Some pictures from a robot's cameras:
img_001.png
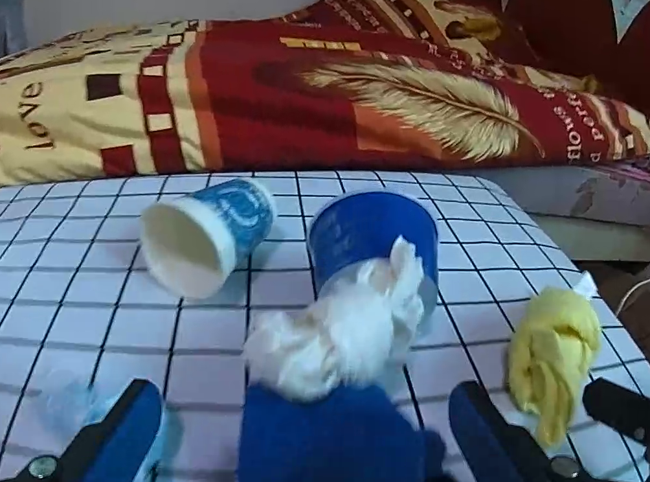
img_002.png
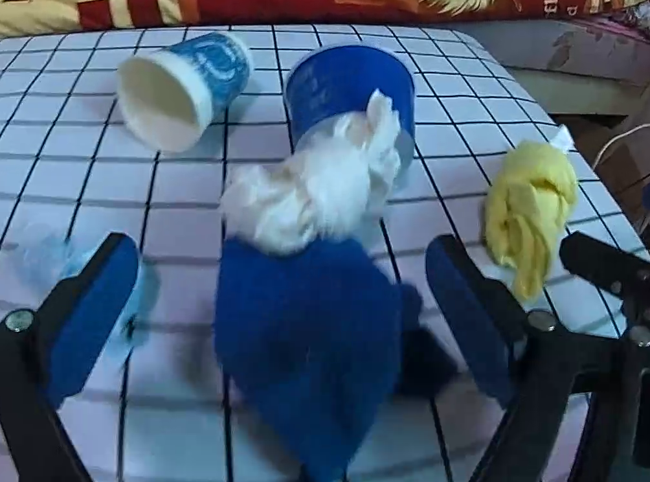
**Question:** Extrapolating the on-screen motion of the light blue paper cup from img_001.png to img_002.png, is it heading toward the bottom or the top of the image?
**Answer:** the top

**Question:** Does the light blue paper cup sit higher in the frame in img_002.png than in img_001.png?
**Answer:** yes

